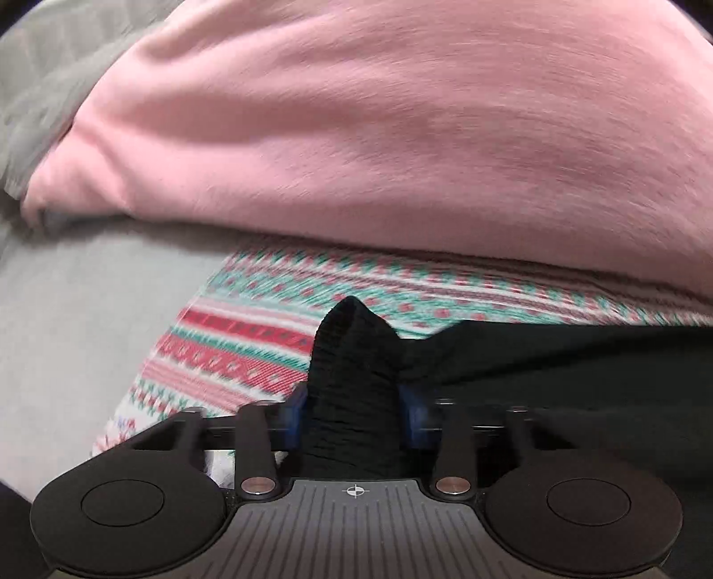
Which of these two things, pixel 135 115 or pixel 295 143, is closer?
pixel 295 143

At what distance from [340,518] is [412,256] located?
8.10 inches

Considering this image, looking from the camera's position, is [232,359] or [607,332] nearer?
[607,332]

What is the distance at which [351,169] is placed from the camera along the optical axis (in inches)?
7.57

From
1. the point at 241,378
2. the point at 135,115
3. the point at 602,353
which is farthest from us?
the point at 135,115

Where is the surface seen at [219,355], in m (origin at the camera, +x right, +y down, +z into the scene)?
(-0.091, 0.031, 0.208)

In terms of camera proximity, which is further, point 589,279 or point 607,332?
point 589,279

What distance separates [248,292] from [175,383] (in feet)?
0.285

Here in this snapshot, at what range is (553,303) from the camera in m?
0.191

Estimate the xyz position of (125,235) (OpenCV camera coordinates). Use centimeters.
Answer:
(-30.4, -9.7, 35.6)

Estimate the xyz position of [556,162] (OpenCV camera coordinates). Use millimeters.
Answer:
(109, -80, 146)

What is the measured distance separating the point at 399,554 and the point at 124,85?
1.732 feet

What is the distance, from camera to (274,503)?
56 mm

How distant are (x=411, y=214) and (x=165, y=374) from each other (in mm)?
195

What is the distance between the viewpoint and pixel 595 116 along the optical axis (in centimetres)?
12.7

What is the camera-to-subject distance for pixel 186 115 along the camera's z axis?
22.8 centimetres

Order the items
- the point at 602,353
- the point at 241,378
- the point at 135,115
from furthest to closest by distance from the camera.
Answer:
1. the point at 135,115
2. the point at 241,378
3. the point at 602,353

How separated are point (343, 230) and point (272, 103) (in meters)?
0.104

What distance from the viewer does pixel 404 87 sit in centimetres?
16.0

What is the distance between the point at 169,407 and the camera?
0.186 m

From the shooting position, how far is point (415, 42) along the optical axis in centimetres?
14.8

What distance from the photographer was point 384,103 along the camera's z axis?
0.550ft

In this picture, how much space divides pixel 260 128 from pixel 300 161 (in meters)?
0.043
